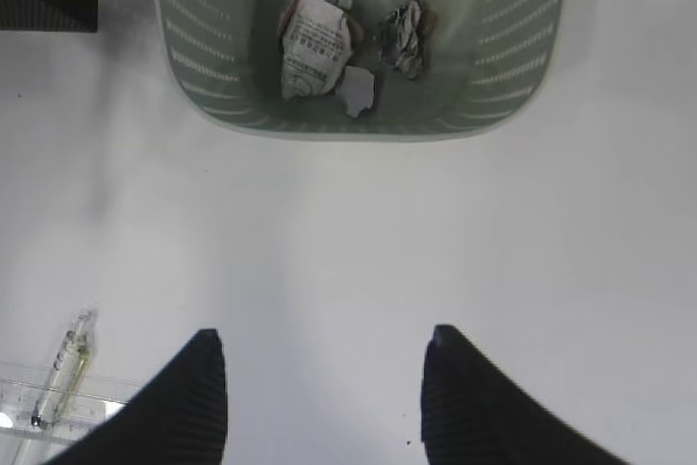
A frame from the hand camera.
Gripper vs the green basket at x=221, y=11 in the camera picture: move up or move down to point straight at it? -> Up
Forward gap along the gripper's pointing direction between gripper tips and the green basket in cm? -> 20.5 centimeters
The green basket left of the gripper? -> Yes
